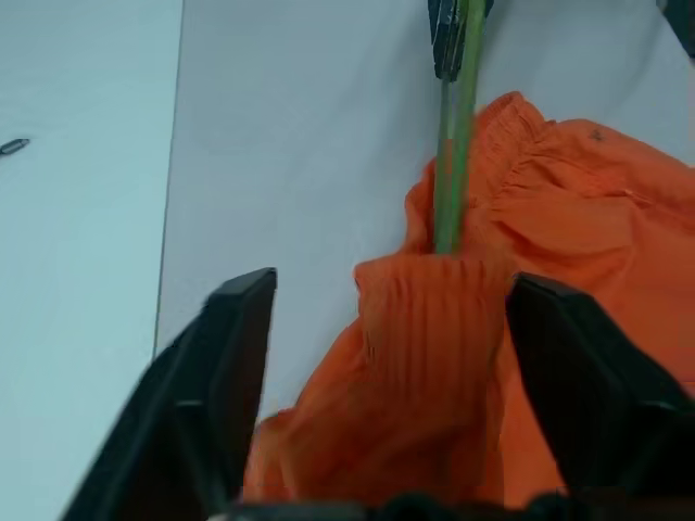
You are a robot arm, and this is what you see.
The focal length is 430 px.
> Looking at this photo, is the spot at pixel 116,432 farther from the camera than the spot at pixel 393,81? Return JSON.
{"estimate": false}
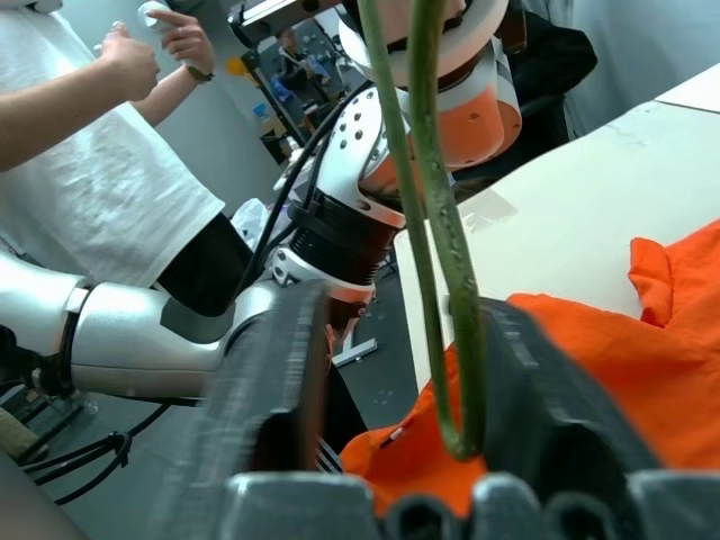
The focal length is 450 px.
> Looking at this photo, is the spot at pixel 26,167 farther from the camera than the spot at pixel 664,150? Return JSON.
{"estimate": true}
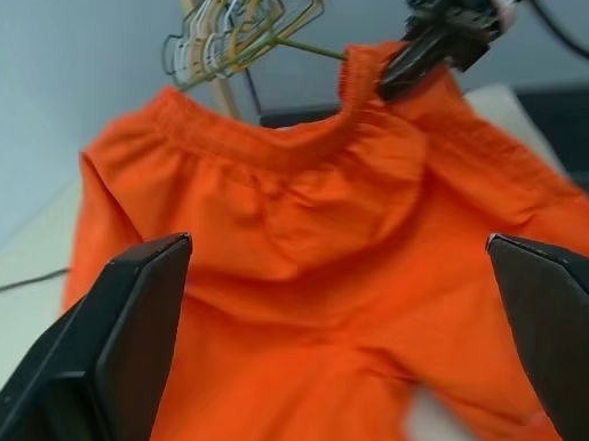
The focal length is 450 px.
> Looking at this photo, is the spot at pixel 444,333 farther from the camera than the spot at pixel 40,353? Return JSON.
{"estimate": true}
